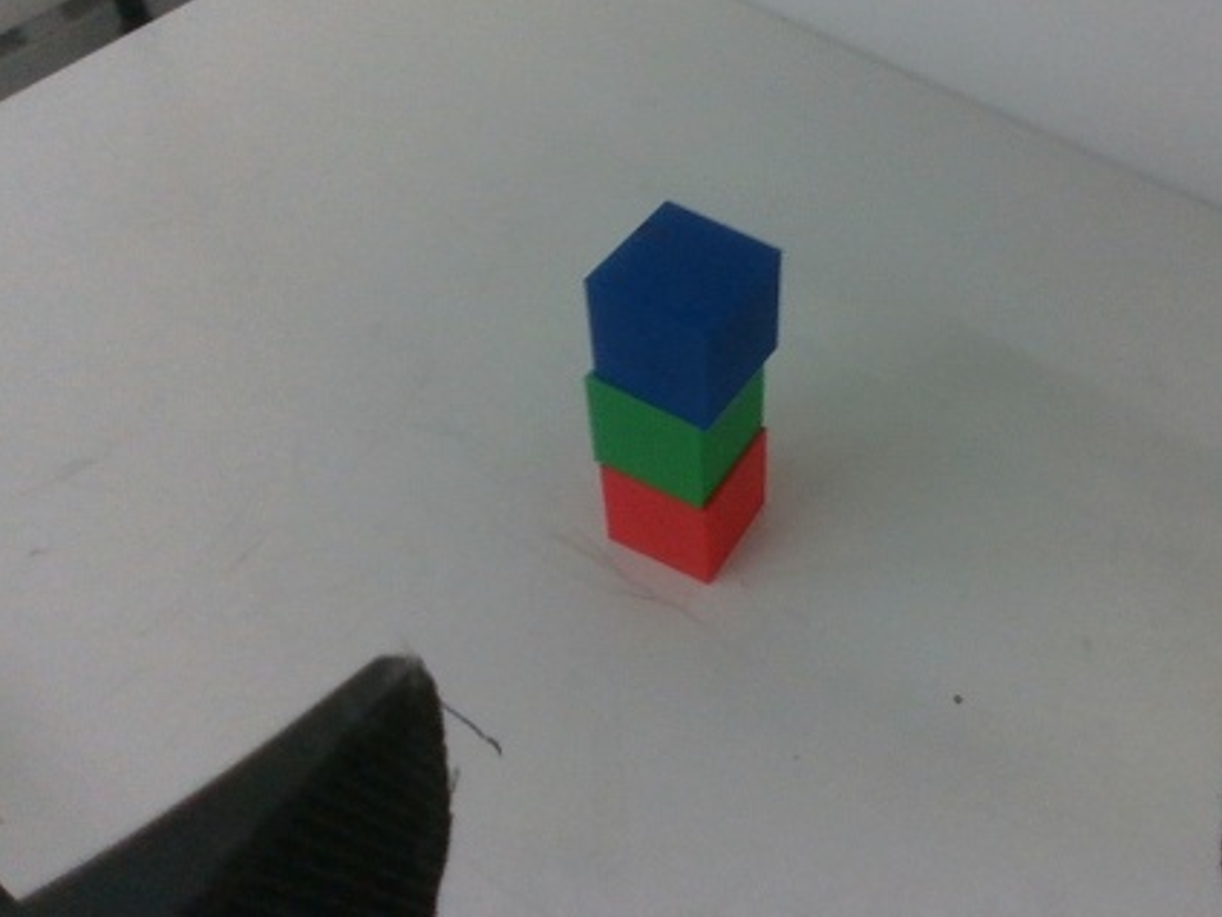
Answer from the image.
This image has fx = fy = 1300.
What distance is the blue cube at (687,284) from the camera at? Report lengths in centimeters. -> approximately 45.4 centimeters
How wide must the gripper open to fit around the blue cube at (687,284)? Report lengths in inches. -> approximately 2.8 inches
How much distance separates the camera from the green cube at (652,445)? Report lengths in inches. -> approximately 19.4 inches
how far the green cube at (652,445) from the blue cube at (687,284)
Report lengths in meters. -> approximately 0.071 meters
